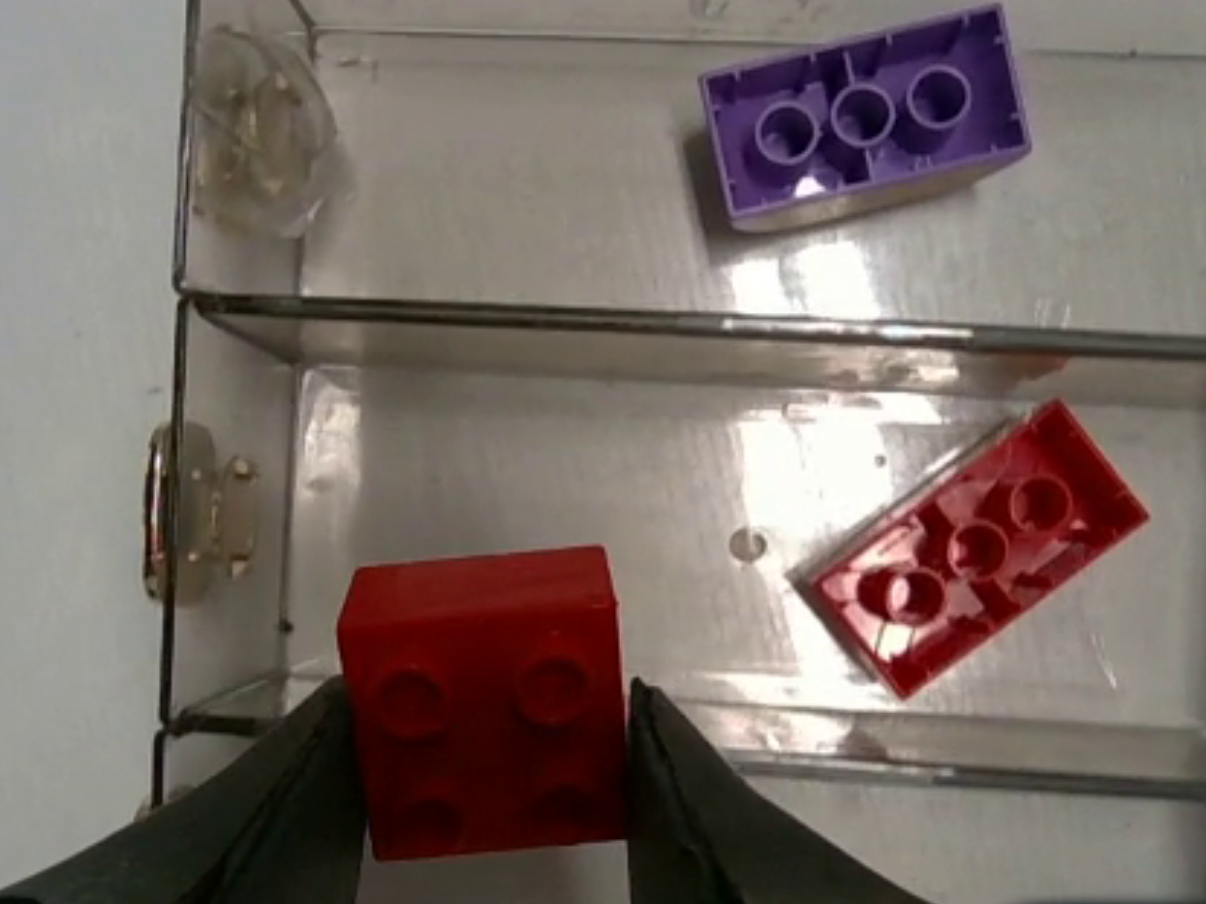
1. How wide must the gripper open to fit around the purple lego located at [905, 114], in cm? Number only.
3.5
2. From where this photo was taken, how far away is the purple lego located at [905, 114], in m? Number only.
0.237
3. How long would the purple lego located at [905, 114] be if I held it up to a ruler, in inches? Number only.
2.5
